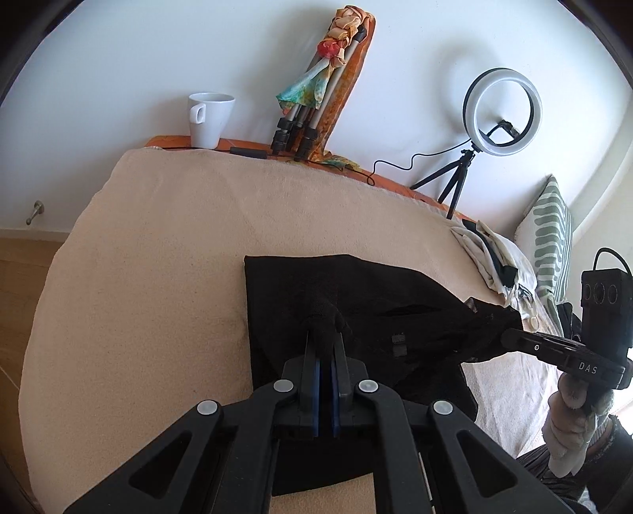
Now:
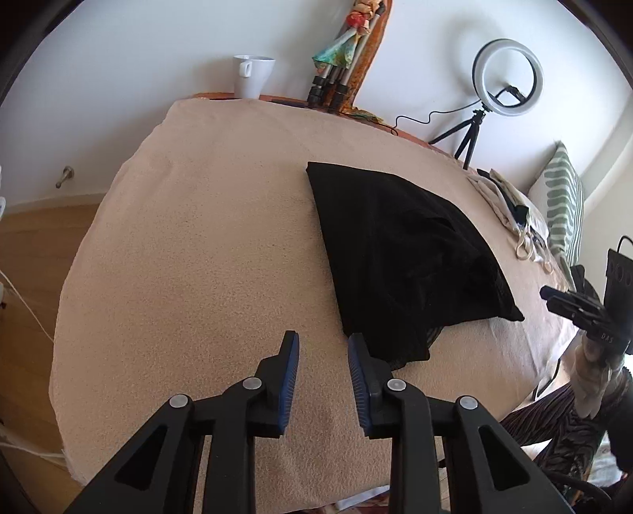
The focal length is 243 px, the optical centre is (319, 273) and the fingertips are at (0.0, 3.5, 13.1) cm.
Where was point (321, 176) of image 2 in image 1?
[258, 277]
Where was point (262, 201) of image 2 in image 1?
[185, 325]
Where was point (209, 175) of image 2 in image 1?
[132, 282]
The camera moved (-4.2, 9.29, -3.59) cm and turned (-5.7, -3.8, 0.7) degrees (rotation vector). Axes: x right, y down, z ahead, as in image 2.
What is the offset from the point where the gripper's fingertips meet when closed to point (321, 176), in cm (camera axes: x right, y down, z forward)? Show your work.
Match in image 1: (258, 277)
Lens distortion: too large to triangulate
Estimated depth ≈ 25.4 cm
Right of the camera ≈ 0.2 cm
Down from the camera ≈ -10.7 cm
Offset = (right, down, depth) − fingertips = (0.2, -10.7, 25.4) − (0.0, 3.5, 13.1) = (0.2, -14.2, 12.3) cm
Between the fingers? no
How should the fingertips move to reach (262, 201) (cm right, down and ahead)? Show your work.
Match in image 1: (185, 325)
Lens distortion: too large to triangulate
Estimated depth ≈ 21.8 cm
Right of the camera ≈ -5.3 cm
Down from the camera ≈ -6.8 cm
Offset = (right, down, depth) − fingertips = (-5.3, -6.8, 21.8) − (0.0, 3.5, 13.1) = (-5.3, -10.3, 8.7) cm
Between the fingers? no
